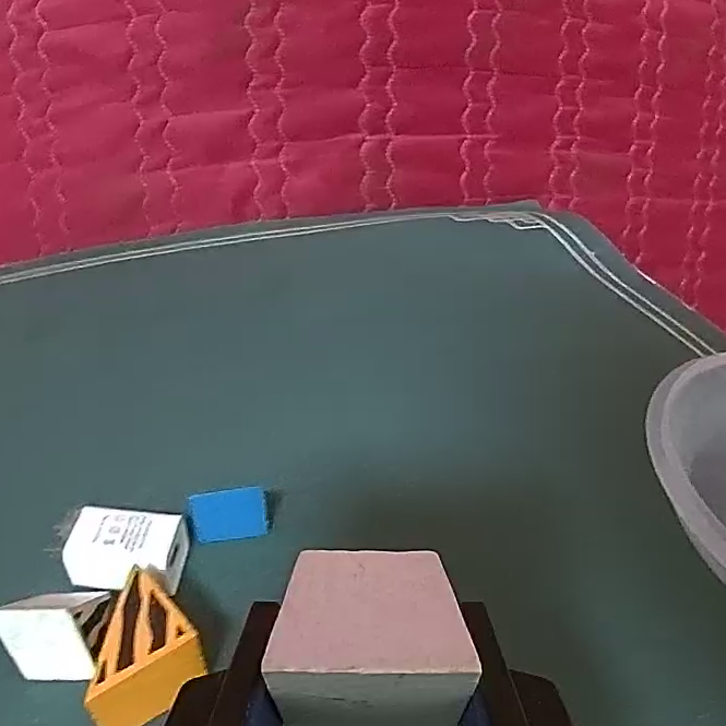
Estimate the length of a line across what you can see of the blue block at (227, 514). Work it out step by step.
Real size ≈ 3.1 cm
Edge pixels: (190, 520), (267, 509)
Apparent size = √((267 - 190)² + (520 - 509)²) = 78 px
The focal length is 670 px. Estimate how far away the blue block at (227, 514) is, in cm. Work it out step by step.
Distance = focal length · real size / apparent size = 670 · 3.1 / 78 = 26.6 cm
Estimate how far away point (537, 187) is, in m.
0.633
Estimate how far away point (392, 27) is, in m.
0.507
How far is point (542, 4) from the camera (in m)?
0.523
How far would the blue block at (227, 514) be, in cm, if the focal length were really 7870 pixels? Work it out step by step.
Distance = focal length · real size / apparent size = 7870 · 3.1 / 78 = 312.8 cm
